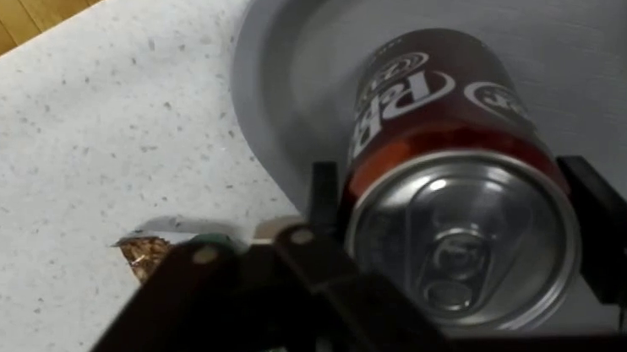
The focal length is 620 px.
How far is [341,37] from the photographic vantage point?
227 millimetres

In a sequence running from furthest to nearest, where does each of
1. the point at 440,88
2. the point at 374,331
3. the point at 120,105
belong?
the point at 120,105 → the point at 440,88 → the point at 374,331

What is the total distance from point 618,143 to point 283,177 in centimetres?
12.9

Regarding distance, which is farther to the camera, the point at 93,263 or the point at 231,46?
the point at 93,263

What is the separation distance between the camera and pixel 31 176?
27.6 cm

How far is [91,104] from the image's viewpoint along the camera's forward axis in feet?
0.842

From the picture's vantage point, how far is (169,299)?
10.6 centimetres

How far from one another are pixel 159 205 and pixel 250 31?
98mm

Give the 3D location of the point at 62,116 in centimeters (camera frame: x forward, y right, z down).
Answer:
(26.1, -10.5, -2.5)

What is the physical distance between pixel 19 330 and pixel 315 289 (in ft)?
0.874

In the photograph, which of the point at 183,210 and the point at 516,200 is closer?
the point at 516,200

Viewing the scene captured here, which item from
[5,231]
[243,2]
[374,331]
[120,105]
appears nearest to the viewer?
[374,331]

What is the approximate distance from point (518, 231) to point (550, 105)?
0.336 ft

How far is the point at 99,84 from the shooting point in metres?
0.252

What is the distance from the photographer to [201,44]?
0.239 meters

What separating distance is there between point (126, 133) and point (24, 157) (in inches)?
1.93

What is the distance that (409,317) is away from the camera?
0.091 metres

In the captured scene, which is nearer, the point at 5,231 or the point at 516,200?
the point at 516,200

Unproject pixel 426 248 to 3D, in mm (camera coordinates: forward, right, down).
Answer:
(148, 27, 17)

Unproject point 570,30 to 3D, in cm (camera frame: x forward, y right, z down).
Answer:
(21.5, 9.3, -5.2)

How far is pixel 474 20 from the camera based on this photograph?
21.8 cm

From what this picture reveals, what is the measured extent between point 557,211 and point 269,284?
0.069 meters

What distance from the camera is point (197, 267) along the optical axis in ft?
0.378
